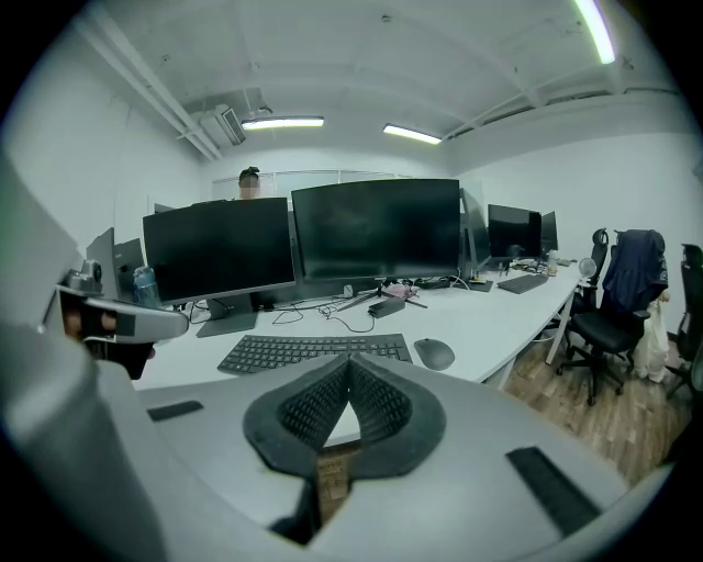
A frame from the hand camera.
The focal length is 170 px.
point (377, 168) depth value - 3.0 meters
mouse position in the image - (434, 352)
